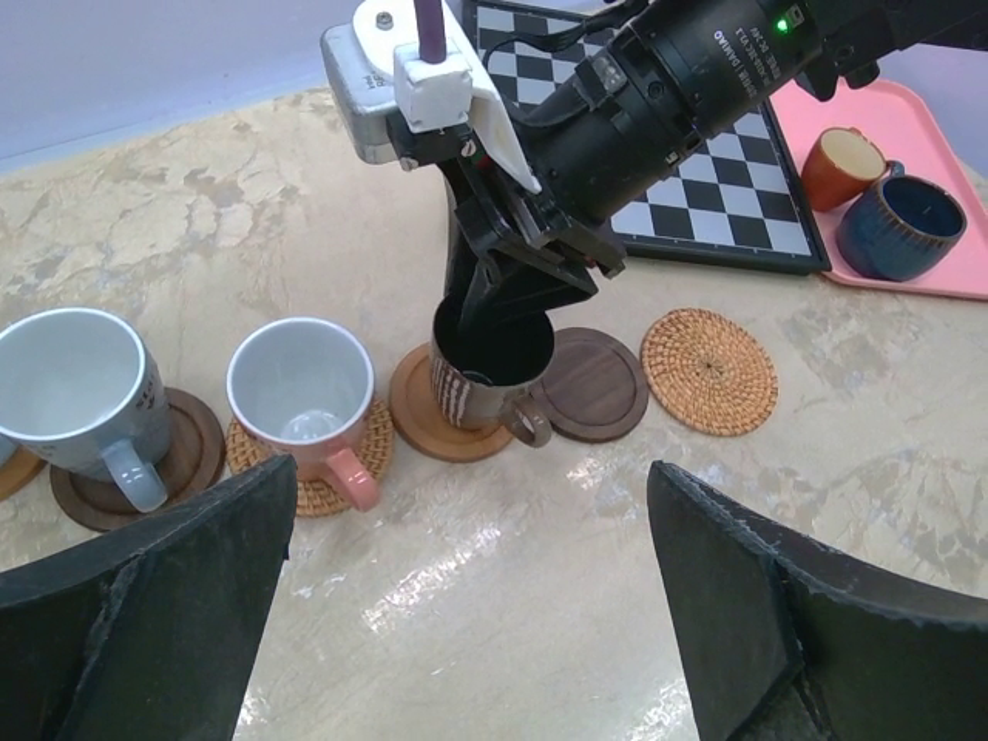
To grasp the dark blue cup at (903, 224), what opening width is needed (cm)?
It measures about 9.5 cm.
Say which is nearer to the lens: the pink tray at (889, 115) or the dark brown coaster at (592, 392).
the dark brown coaster
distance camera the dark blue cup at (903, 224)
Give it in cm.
Around 47.8 cm.
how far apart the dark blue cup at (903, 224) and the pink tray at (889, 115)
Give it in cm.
roughly 28.1 cm
